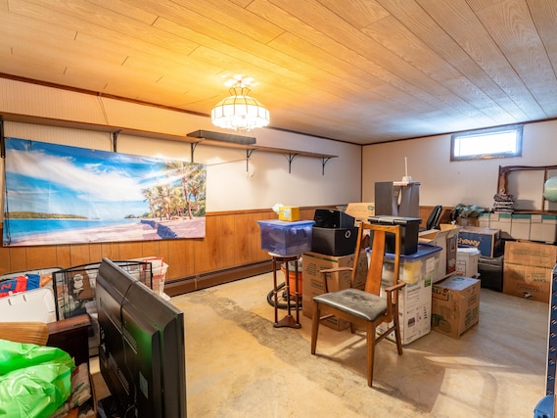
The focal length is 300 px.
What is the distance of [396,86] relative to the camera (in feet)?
9.19

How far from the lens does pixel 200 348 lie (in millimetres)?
2563

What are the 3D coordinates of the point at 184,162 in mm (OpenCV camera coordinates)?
(-1160, -572, 3778)

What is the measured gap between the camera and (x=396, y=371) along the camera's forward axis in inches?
83.7

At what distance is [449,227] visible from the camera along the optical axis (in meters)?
3.23

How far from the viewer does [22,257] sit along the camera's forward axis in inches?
111

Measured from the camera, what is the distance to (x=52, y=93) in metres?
2.86

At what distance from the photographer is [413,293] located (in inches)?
96.5

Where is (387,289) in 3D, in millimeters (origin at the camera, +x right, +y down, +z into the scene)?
(775, 570, 2089)

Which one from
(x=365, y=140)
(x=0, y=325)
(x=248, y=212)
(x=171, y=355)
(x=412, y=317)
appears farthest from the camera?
(x=365, y=140)

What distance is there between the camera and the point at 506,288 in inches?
140

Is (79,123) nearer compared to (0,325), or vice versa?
(0,325)

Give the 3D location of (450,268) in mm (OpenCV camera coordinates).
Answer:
(1773, 613, 2987)

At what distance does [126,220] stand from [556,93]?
15.5ft

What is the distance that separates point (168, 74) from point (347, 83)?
1.58 meters

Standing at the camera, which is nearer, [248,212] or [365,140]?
[248,212]

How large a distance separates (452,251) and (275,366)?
6.97 ft

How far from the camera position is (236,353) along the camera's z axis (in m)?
2.45

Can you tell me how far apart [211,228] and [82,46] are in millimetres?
2442

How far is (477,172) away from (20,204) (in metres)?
5.93

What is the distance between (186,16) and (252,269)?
3481mm

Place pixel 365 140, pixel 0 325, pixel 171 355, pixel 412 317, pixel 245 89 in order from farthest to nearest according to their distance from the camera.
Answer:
pixel 365 140 > pixel 245 89 > pixel 412 317 > pixel 0 325 > pixel 171 355

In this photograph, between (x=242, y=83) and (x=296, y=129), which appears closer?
(x=242, y=83)
